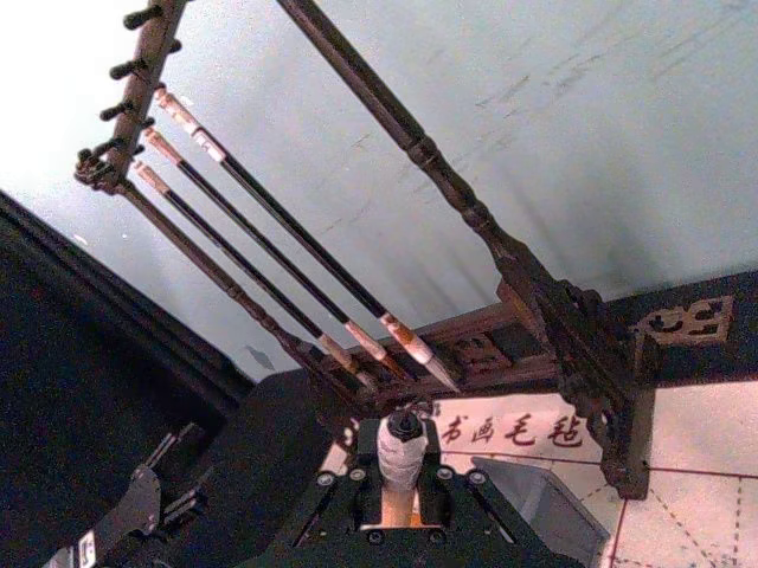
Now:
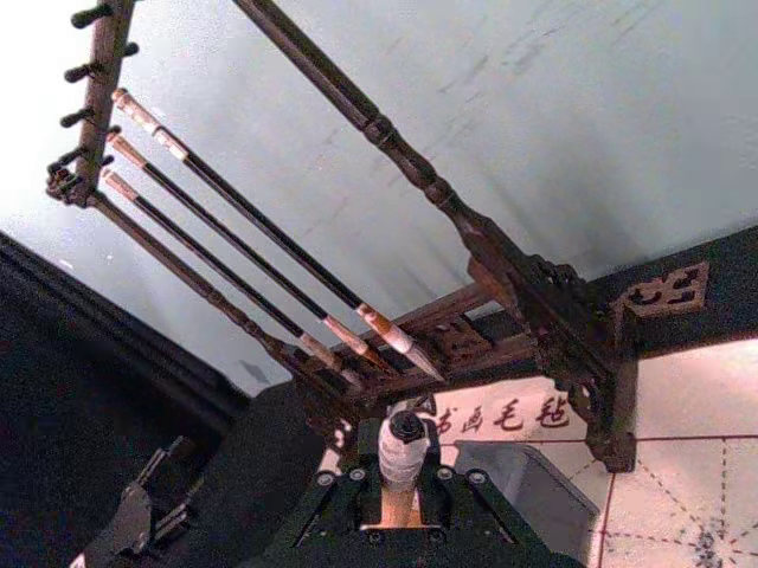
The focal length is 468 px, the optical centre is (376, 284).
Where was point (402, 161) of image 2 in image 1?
[443, 184]
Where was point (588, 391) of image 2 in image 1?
[606, 417]
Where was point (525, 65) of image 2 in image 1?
[566, 88]
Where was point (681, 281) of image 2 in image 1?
[704, 312]
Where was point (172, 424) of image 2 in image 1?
[176, 403]
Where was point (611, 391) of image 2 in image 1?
[628, 419]
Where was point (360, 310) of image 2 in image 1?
[384, 319]
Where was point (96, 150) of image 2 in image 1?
[130, 141]
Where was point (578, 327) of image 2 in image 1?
[601, 354]
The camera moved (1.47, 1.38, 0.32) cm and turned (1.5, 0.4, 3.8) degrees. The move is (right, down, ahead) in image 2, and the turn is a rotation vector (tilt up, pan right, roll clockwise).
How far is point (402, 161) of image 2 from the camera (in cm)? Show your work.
Same point in image 1: (443, 184)
Lens distortion: small
Corrected for the turn = (443, 184) rotated by (-1.5, -0.4, -3.8) degrees = (433, 193)
Disparity in y = 193 - 161 = 32 px
Pixels from centre = 193 - 284 = -91 px
Depth = (focal length * move down - pixels from centre * move ahead) / disparity = (468 * 1.38 - (-91) * 0.32) / 32 = (645.84 - (-29.12)) / 32 = 674.96 / 32 = 21.1 cm
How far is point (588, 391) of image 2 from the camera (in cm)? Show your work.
Same point in image 1: (606, 417)
Lens distortion: small
Corrected for the turn = (606, 417) rotated by (-1.5, -0.4, -3.8) degrees = (612, 414)
Disparity in x = 612 - 588 = 24 px
Pixels from centre = 612 - 376 = 236 px
Depth = (focal length * move right - pixels from centre * move ahead) / disparity = (468 * 1.47 - 236 * 0.32) / 24 = (687.96 - 75.52) / 24 = 612.44 / 24 = 25.5 cm
